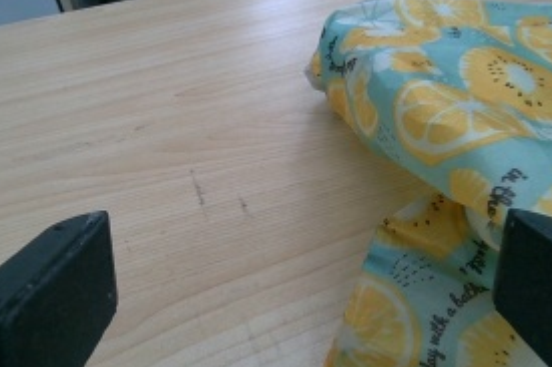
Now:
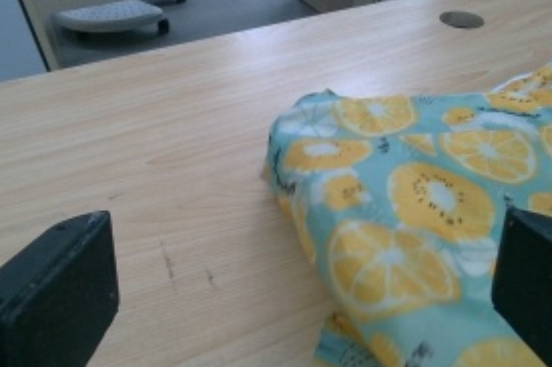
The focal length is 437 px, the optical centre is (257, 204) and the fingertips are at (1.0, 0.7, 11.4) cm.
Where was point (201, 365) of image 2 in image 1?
[235, 291]
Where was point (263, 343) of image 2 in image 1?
[303, 270]
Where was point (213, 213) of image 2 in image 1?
[247, 143]
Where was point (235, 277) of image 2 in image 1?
[271, 205]
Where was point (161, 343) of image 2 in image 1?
[192, 270]
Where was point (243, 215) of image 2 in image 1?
[280, 145]
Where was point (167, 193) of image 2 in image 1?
[197, 124]
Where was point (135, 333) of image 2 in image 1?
[164, 258]
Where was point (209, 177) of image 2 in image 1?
[242, 109]
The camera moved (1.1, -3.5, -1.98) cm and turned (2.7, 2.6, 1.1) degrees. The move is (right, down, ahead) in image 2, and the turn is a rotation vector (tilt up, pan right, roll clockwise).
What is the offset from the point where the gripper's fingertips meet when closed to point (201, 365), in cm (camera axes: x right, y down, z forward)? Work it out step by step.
Same point in image 1: (235, 291)
Lens distortion: small
With the camera's turn undone = (235, 291) rotated by (-2.7, -2.6, -1.1) degrees = (217, 314)
Disparity in y = 314 - 365 = -51 px
Pixels from centre = 314 - 204 = 110 px
Depth = (focal length · move down - pixels from centre · move ahead) / disparity = (437 · (-3.5) - 110 · (-1.98)) / (-51) = (-1529.5 - (-217.8)) / (-51) = -1311.7 / (-51) = 25.7 cm
Right of the camera = (x - centre x) · depth / focal length = (201 - 257) · 25.7 / 437 = -3.3 cm
Down from the camera = (y - centre y) · depth / focal length = (365 - 204) · 25.7 / 437 = 9.5 cm
Offset = (right, down, depth) - fingertips = (-3.3, 9.5, 25.7) - (1.0, 0.7, 11.4) = (-4.3, 8.8, 14.3) cm
Would closing now pinch that exact spot? no
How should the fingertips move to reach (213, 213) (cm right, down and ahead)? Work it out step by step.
Same point in image 1: (247, 143)
Lens distortion: small
With the camera's turn undone = (247, 143) rotated by (-2.7, -2.6, -1.1) degrees = (226, 164)
Disparity in y = 164 - 213 = -49 px
Pixels from centre = 164 - 204 = -40 px
Depth = (focal length · move down - pixels from centre · move ahead) / disparity = (437 · (-3.5) - (-40) · (-1.98)) / (-49) = (-1529.5 - 79.2) / (-49) = -1608.7 / (-49) = 32.8 cm
Right of the camera = (x - centre x) · depth / focal length = (213 - 257) · 32.8 / 437 = -3.3 cm
Down from the camera = (y - centre y) · depth / focal length = (213 - 204) · 32.8 / 437 = 0.7 cm
Offset = (right, down, depth) - fingertips = (-3.3, 0.7, 32.8) - (1.0, 0.7, 11.4) = (-4.3, 0.0, 21.4) cm
Would closing now pinch that exact spot? no
